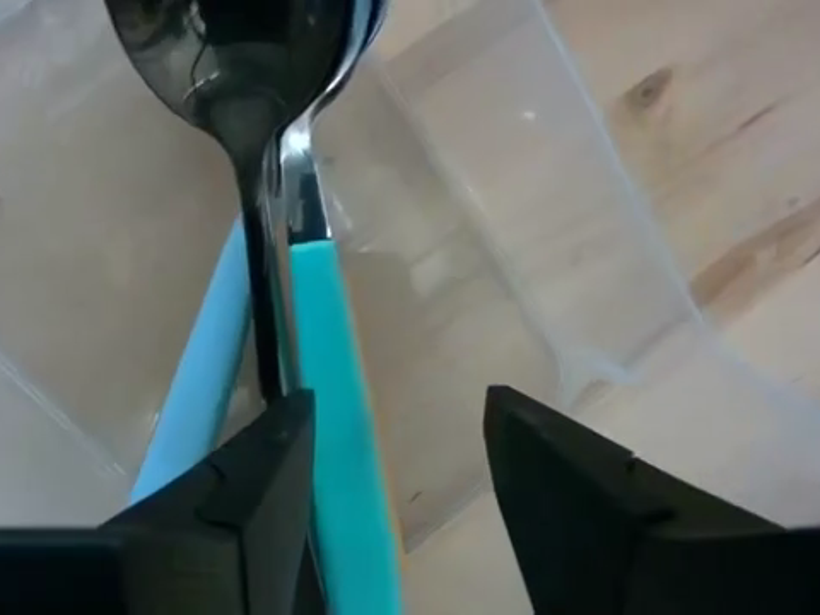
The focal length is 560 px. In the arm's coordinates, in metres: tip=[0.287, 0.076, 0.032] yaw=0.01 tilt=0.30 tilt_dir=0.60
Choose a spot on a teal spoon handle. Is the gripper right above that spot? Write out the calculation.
Teal spoon handle: pixel (332, 426)
Spot straight below the gripper: (348, 352)
Error right in the image ≈ -0.013 m
Error up in the image ≈ -0.005 m
Image right, in the arm's axes = (cos(yaw), sin(yaw)) = (cos(0.01), sin(0.01)) = (1.000, 0.010)
Image up, in the arm's axes = (-sin(yaw), cos(yaw)) = (-0.010, 1.000)
Move = error right · image right + error up · image up = -0.013 · (1.000, 0.010) + (-0.005) · (-0.010, 1.000) = (-0.013, -0.005) m
New position = tip + move = (0.287, 0.076) + (-0.013, -0.005) = (0.274, 0.071) m
Length of the move = √((-0.013)² + (-0.005)²) = 0.014 m
Lined up (within 0.02 m)? 0.014 < 0.02, so yes
